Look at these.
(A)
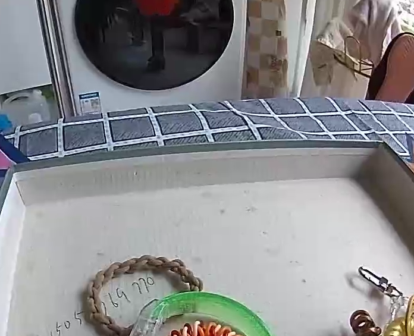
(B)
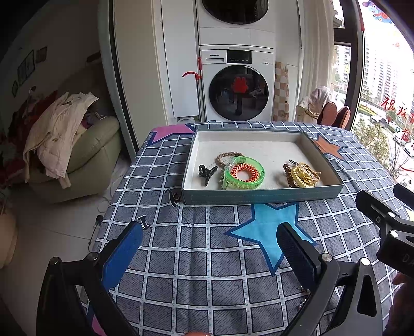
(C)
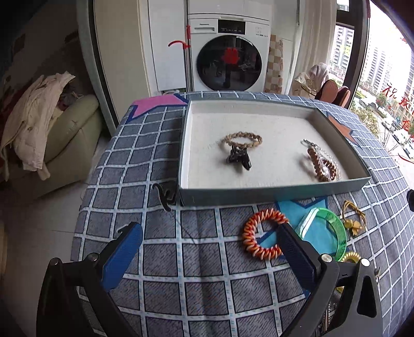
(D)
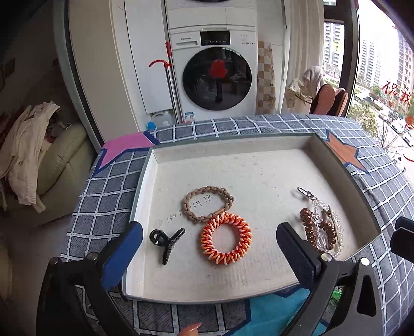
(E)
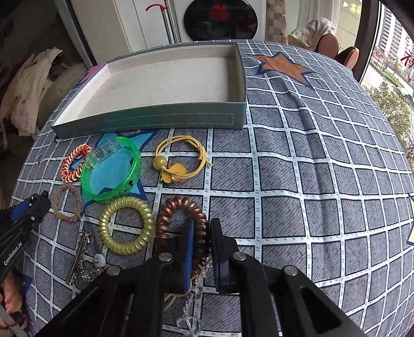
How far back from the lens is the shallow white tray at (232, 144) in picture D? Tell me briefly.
About 24.6 cm.
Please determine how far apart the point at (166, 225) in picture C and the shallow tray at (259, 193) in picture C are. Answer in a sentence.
I'd say 10.1 cm.
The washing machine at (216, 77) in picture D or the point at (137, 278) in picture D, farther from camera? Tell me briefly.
the washing machine at (216, 77) in picture D
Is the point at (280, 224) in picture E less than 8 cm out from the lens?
No.
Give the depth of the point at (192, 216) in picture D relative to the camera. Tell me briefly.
Close to 17.9 cm.
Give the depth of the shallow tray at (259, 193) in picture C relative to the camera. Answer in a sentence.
It's roughly 15.7 cm from the lens.
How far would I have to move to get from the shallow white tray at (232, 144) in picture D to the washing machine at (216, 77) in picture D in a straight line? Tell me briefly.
Straight line: 95.1 cm.
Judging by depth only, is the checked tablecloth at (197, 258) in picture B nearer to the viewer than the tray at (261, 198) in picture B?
Yes.
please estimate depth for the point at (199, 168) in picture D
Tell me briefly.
24.1 cm, roughly.
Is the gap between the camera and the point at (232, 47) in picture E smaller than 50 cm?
Yes.
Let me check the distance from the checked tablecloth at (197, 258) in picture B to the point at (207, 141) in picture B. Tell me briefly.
Roughly 29.4 cm in a straight line.
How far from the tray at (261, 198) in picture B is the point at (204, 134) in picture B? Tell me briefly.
Estimated: 23.1 cm.
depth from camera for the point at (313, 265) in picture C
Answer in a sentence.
The point at (313, 265) in picture C sits about 5.9 cm away.
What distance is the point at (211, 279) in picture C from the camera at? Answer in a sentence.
That's 12.5 cm.
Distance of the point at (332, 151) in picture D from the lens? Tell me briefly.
Approximately 20.0 cm.
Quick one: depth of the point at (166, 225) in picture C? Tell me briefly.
Approximately 15.9 cm.
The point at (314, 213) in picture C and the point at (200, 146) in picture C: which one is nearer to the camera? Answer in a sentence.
It looks like the point at (314, 213) in picture C is nearer.
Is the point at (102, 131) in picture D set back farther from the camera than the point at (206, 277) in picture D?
Yes.
